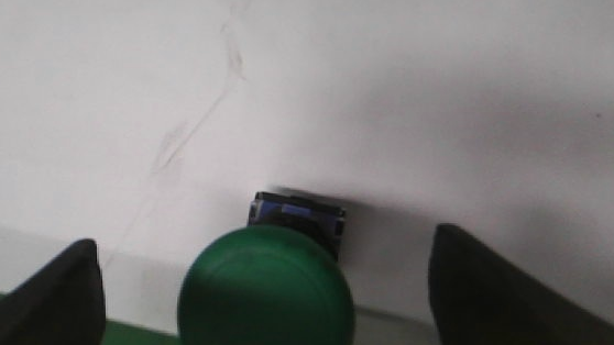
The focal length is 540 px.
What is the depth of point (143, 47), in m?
0.20
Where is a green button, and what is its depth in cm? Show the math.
Pixel: (266, 309)
Edge pixels: (177, 313), (354, 313)
Size in pixels = 354 - 177 = 177 px
Real size ≈ 3.8 cm
Distance = focal length * real size / size in pixels = 540 * 3.8 / 177 = 11.6 cm
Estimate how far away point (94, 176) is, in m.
0.20
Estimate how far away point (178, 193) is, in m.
0.20
